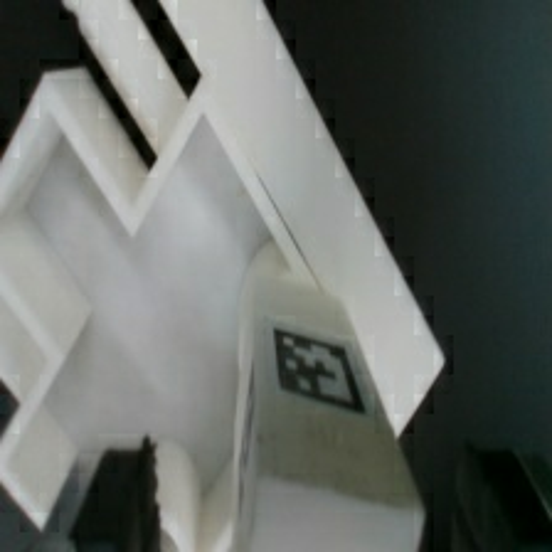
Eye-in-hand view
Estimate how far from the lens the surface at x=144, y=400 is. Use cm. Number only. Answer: 15.7
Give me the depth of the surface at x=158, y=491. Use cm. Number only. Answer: 14.4
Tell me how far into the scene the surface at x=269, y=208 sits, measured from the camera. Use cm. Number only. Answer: 12.1
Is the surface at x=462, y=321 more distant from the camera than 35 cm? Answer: no
